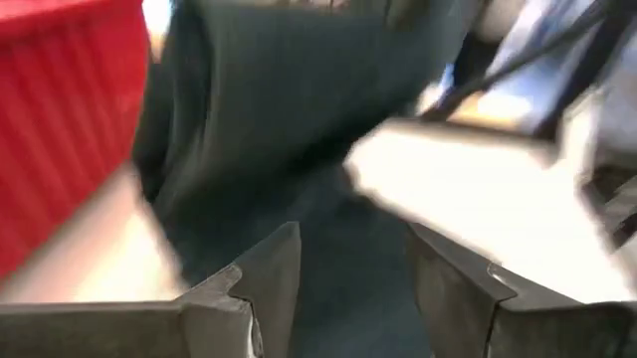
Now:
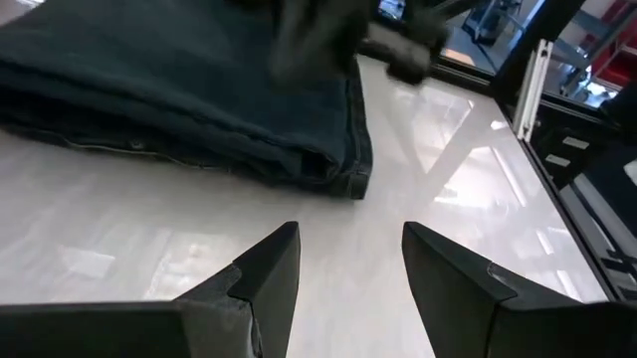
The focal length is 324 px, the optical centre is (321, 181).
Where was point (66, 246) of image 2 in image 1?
hidden
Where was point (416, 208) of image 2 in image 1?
hidden
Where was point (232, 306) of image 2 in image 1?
on the gripper
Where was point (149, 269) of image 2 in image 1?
hidden
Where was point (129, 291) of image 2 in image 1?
hidden
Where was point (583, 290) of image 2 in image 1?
out of view
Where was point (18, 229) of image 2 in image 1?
hidden
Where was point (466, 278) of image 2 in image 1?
on the gripper
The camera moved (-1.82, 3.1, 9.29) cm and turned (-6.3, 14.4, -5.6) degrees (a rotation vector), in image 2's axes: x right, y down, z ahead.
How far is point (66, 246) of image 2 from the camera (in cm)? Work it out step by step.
Same point in image 1: hidden, so can't triangulate
Depth ≈ 18.8 cm
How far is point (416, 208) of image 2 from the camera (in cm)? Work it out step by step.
Same point in image 1: hidden, so can't triangulate
Depth ≈ 29.7 cm
